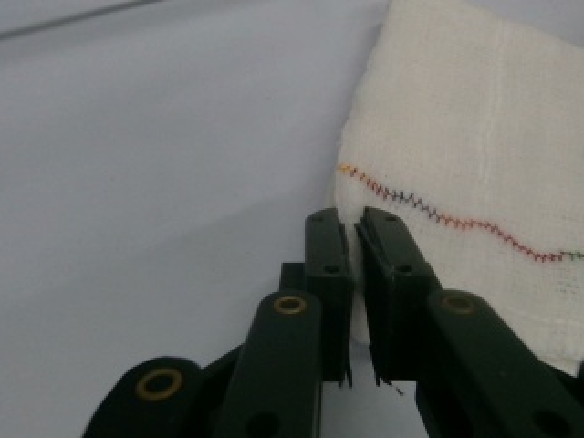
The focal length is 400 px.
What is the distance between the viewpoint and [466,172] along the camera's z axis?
0.409ft

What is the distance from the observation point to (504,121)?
0.141 m

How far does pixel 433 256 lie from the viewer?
0.108m

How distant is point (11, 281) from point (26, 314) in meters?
0.011

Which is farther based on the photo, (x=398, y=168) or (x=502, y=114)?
(x=502, y=114)

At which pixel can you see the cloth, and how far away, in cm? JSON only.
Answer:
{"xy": [515, 154], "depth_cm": 13.5}

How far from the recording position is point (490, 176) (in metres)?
0.127

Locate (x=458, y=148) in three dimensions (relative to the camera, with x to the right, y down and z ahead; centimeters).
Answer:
(5.6, -2.3, 12.9)

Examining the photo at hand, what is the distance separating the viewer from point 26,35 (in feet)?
0.479

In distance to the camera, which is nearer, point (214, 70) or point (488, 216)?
point (488, 216)

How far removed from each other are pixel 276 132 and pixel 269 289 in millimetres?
57

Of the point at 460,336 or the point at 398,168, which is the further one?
the point at 398,168

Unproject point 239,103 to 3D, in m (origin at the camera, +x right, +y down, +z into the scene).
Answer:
(-0.019, -0.043, 0.146)

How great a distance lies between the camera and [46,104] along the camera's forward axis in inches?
5.36

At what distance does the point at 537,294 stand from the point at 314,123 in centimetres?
9.2

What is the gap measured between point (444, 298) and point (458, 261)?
4.7 cm

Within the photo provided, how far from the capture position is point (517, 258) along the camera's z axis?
0.370 ft

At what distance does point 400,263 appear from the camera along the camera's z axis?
0.245 ft
